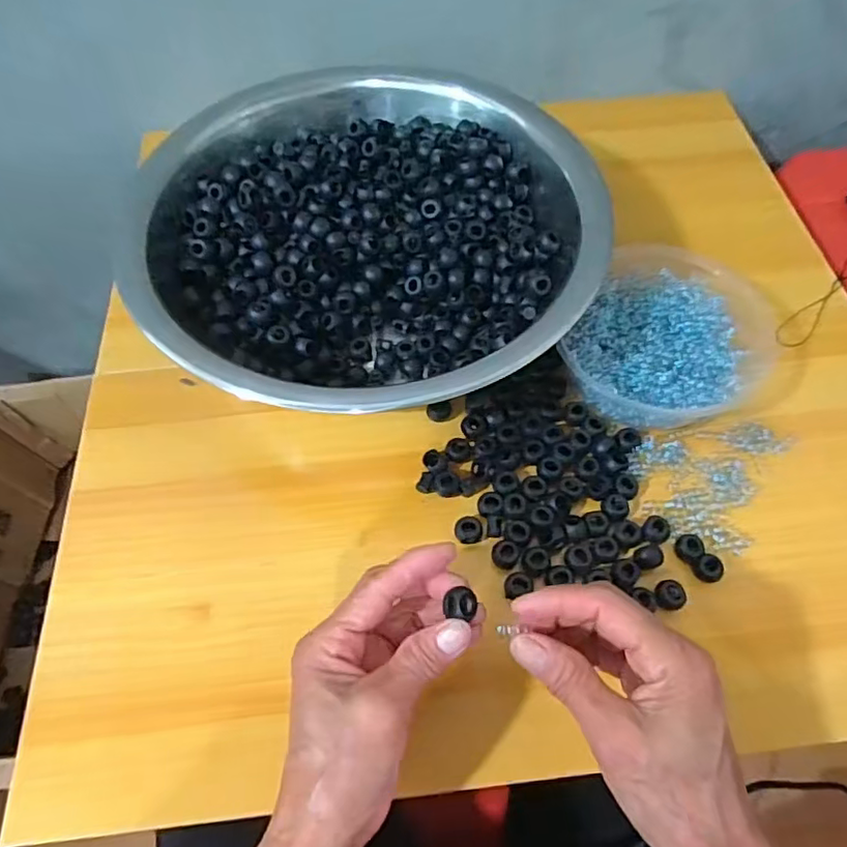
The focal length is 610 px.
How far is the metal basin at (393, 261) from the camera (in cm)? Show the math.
Opposite edges: (119, 239), (611, 239)
Actual size ~ 36.5 cm
Size in pixels = 611 - 119 = 492 px
Depth = focal length * actual size / size in pixels = 610 * 36.5 / 492 = 45.3 cm
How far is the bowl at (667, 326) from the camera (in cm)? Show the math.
Opposite edges: (558, 345), (776, 345)
Actual size ~ 15.6 cm
Size in pixels = 776 - 558 = 218 px
Depth = focal length * actual size / size in pixels = 610 * 15.6 / 218 = 43.7 cm
